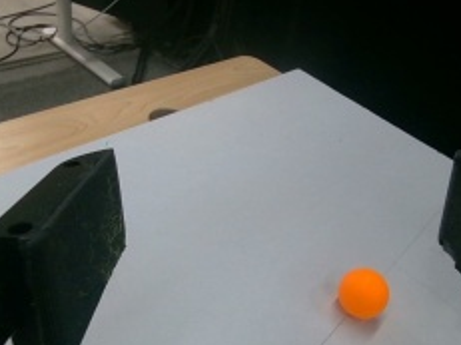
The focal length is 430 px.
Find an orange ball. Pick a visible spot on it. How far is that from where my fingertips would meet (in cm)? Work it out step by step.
Where the fingertips would meet: pixel (274, 194), depth ≈ 10.8 cm
Orange ball: pixel (364, 294), depth ≈ 33.3 cm
Forward = object depth - fingertip depth = 33.3 - 10.8 = 22.5 cm
Right of the fingertips ≈ 7.9 cm
Down from the fingertips ≈ 6.7 cm
Total distance = √(forward² + right² + down²) = √(22.5² + 7.9² + 6.7²) = 24.8 cm
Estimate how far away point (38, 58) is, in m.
1.864
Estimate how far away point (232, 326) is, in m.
0.323
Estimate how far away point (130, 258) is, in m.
0.347
